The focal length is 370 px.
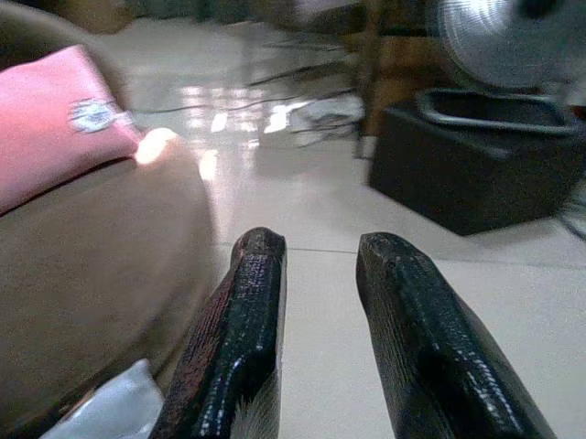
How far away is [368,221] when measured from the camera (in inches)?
44.14

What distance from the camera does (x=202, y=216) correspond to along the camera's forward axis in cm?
69.4

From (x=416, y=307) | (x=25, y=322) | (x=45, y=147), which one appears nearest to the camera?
(x=416, y=307)

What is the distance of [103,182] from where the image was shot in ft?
2.25

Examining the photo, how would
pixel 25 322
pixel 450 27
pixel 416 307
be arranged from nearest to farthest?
1. pixel 416 307
2. pixel 25 322
3. pixel 450 27

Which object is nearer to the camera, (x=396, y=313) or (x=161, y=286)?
(x=396, y=313)

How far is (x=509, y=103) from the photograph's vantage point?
3.394 feet

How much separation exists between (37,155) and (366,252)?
0.72 m

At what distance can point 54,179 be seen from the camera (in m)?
0.68

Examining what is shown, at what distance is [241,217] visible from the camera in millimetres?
1135

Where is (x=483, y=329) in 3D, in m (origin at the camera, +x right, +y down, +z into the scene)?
(0.032, 0.019, 0.062)

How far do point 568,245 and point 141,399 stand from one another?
3.731 ft

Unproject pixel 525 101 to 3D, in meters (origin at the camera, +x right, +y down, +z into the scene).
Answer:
(0.654, -0.319, 1.047)

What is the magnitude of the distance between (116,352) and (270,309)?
0.52 m

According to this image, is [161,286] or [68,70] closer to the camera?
[161,286]

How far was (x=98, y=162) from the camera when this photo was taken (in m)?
0.71

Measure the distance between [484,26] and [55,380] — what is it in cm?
106.8

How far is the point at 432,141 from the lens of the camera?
97.6 centimetres

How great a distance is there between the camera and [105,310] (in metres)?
0.51

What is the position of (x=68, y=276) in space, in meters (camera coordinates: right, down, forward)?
(-0.318, 0.088, 0.527)

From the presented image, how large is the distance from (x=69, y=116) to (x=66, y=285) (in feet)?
1.09

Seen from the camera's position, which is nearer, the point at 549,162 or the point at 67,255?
the point at 67,255

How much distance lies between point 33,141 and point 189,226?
303mm
